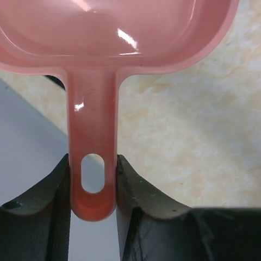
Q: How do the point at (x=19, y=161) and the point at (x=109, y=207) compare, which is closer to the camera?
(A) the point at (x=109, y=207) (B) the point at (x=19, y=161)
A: (A) the point at (x=109, y=207)
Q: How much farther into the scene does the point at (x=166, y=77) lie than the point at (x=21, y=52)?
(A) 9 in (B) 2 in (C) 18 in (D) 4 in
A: (A) 9 in
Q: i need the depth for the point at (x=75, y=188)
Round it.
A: 5 in
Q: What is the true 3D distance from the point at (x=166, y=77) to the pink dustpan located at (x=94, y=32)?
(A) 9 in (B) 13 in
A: (A) 9 in
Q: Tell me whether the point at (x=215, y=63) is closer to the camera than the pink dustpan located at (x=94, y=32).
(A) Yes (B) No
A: (B) No
